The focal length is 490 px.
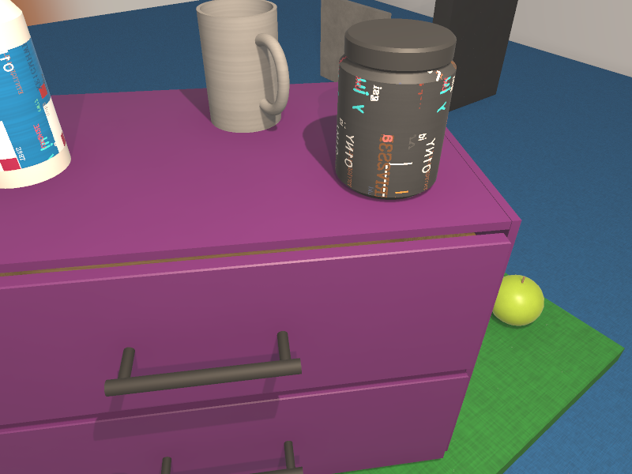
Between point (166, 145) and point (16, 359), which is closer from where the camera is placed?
point (16, 359)

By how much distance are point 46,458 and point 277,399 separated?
0.663 ft

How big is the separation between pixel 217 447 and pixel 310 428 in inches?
3.33

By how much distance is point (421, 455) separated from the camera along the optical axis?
508 millimetres

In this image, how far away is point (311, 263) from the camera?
326 millimetres

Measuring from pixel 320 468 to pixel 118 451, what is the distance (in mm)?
193

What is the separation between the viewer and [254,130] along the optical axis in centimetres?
45.2

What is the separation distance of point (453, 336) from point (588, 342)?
14.38 inches

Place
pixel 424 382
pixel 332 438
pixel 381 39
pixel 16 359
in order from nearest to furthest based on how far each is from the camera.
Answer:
1. pixel 381 39
2. pixel 16 359
3. pixel 424 382
4. pixel 332 438

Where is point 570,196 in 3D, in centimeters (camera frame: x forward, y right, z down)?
(207.2, 107.0, -17.1)

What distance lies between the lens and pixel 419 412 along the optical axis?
45.7 cm

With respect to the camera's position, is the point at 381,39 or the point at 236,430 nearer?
the point at 381,39

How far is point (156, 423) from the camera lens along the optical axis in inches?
16.10

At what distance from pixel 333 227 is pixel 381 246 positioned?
0.116 feet

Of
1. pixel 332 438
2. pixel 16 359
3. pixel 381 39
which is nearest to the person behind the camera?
pixel 381 39

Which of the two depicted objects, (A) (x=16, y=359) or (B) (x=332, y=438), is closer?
(A) (x=16, y=359)

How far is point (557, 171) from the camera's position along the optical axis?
223.2 centimetres

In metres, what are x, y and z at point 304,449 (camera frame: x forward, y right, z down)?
(0.468, -0.011, 0.202)

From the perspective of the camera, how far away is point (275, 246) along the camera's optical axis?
1.076ft

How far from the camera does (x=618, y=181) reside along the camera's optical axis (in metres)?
2.170

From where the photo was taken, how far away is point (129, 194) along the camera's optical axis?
36.9 centimetres

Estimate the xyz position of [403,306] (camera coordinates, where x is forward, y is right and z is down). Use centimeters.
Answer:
(36.4, 6.4, 5.1)

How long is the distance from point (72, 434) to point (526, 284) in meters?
0.545
